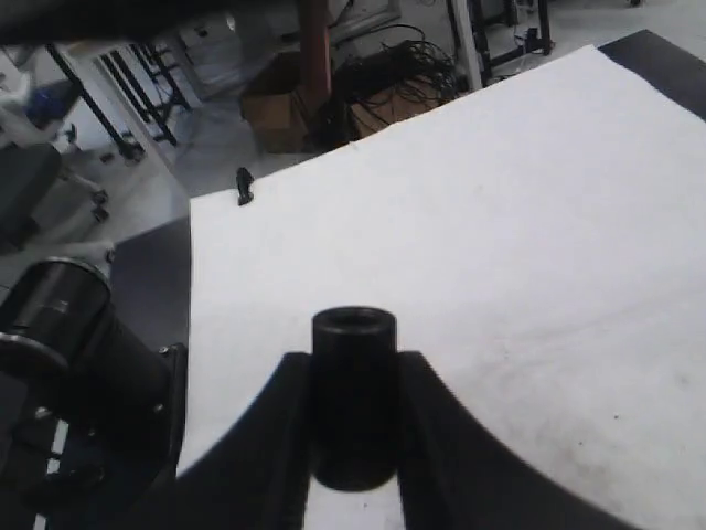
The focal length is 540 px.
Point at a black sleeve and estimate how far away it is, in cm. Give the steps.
Pixel: (353, 387)
Edges: (354, 306), (354, 491)
Span in the image = 491 − 306 = 185 px
Real span ≈ 3.5 cm
Distance = focal length × real span / span in the image = 540 × 3.5 / 185 = 10.2 cm
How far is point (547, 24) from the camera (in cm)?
212.5
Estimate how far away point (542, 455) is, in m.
0.38
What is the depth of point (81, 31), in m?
0.18
